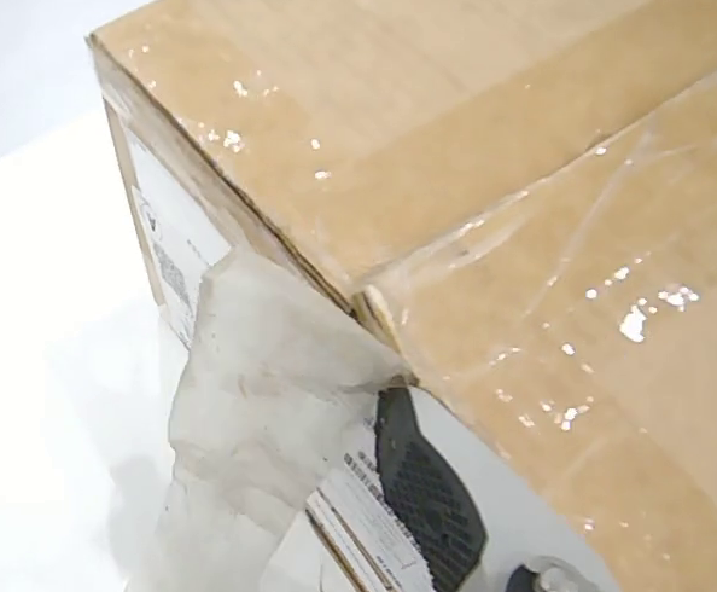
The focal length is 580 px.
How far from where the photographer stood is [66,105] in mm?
1217

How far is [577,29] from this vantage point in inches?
7.60

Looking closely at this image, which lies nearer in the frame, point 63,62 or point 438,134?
point 438,134

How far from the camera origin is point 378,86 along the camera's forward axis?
0.557ft

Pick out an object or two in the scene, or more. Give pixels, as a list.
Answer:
- loose tape strip (233, 452)

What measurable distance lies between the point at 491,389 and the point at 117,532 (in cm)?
18.9

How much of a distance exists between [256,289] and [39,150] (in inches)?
11.36

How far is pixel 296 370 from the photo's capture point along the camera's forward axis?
136mm

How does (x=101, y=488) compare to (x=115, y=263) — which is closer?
(x=101, y=488)

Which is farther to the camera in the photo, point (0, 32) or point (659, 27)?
point (0, 32)

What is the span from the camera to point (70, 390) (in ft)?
0.868

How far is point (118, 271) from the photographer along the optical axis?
30.4cm

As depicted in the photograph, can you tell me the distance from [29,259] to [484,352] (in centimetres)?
26.9

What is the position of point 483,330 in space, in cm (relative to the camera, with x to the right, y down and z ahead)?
(2.6, 0.8, 13.7)

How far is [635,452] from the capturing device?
13.0cm

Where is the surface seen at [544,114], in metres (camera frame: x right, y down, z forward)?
(0.046, -0.046, 0.172)

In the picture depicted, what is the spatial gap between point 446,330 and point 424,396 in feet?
0.059

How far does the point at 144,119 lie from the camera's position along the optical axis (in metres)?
0.173
